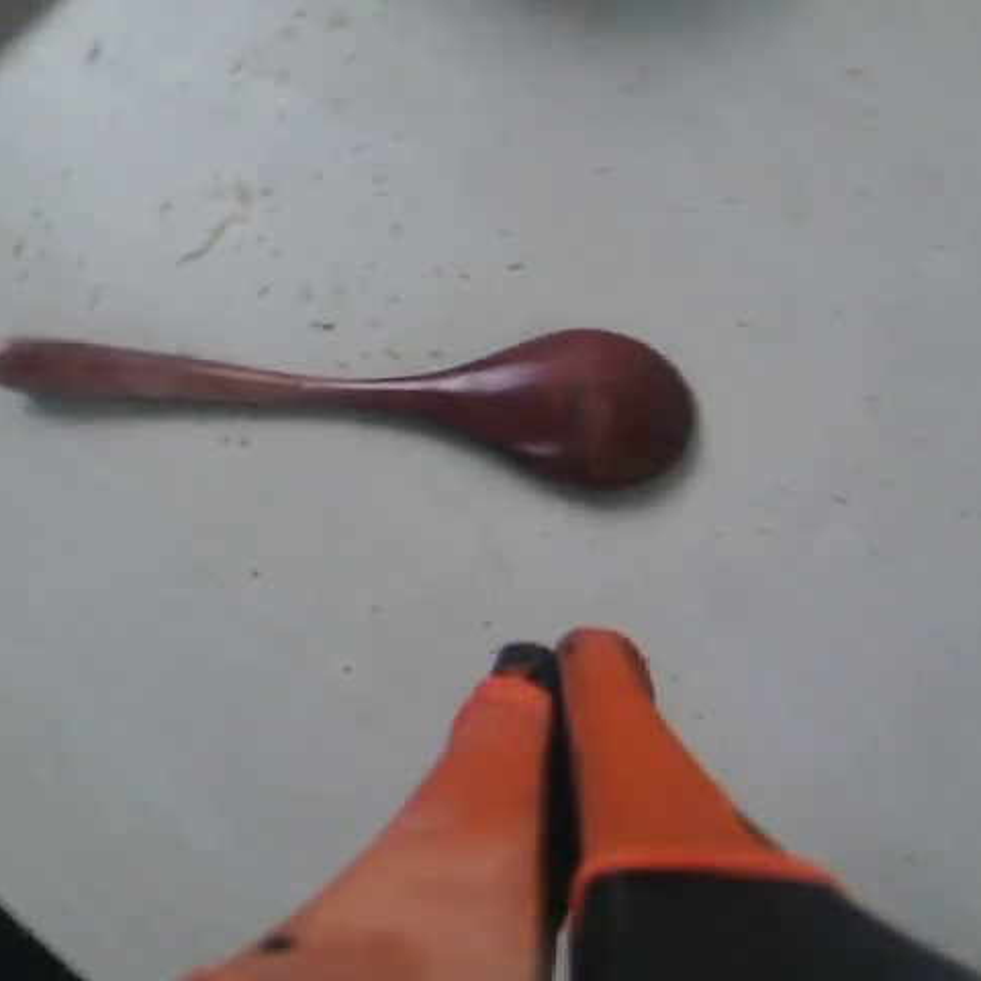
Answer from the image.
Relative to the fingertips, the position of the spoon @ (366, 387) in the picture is higher.
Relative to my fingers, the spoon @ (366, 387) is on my left.
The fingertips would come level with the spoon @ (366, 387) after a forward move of 0.148 m.
